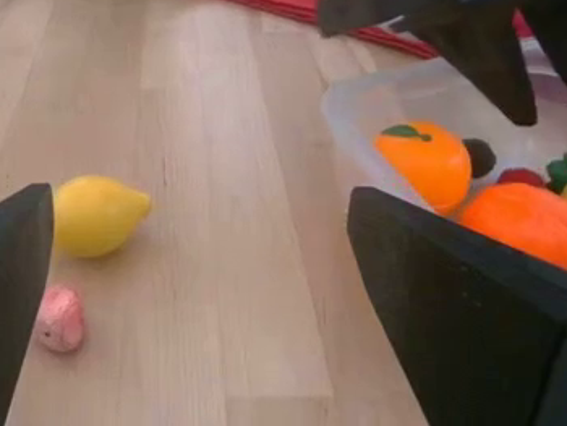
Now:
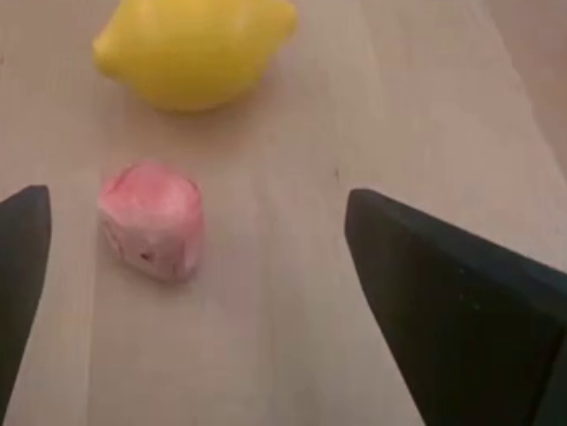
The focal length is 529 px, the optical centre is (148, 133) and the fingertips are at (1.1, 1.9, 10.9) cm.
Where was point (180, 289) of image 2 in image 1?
[69, 357]
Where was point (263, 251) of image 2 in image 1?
[122, 337]
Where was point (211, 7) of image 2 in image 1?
[100, 198]
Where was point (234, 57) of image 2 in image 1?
[112, 226]
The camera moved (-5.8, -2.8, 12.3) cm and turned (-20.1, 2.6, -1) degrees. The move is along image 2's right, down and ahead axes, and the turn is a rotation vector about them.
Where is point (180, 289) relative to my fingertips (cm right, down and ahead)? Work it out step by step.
In image 1: (69, 357)
Lens distortion: small
With the camera's turn undone = (69, 357) rotated by (20.1, -2.6, 1) degrees = (49, 159)
Parallax in x = 49 - 180 = -131 px
Pixels from centre = 49 - 148 = -99 px
Depth = (focal length × move right - pixels from centre × move ahead) / parallax = (529 × (-5.8) - (-99) × 12.3) / (-131) = (-3068.2 - (-1217.7)) / (-131) = -1850.5 / (-131) = 14.1 cm
Right of the camera = (x - centre x) × depth / focal length = (180 - 148) × 14.1 / 529 = 0.9 cm
Down from the camera = (y - centre y) × depth / focal length = (289 - 133) × 14.1 / 529 = 4.2 cm
From the fingertips = (right, down, depth) - fingertips = (0.9, 4.2, 14.1) - (1.1, 1.9, 10.9) = (-0.2, 2.3, 3.2) cm
Between the fingers? no
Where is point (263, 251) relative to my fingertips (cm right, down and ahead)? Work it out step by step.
In image 1: (122, 337)
Lens distortion: small
With the camera's turn undone = (122, 337) rotated by (20.1, -2.6, 1) degrees = (98, 142)
Parallax in x = 98 - 263 = -165 px
Pixels from centre = 98 - 148 = -50 px
Depth = (focal length × move right - pixels from centre × move ahead) / parallax = (529 × (-5.8) - (-50) × 12.3) / (-165) = (-3068.2 - (-615)) / (-165) = -2453.2 / (-165) = 14.9 cm
Right of the camera = (x - centre x) × depth / focal length = (263 - 148) × 14.9 / 529 = 3.2 cm
Down from the camera = (y - centre y) × depth / focal length = (251 - 133) × 14.9 / 529 = 3.3 cm
From the fingertips = (right, down, depth) - fingertips = (3.2, 3.3, 14.9) - (1.1, 1.9, 10.9) = (2.1, 1.4, 4.0) cm
Between the fingers? no
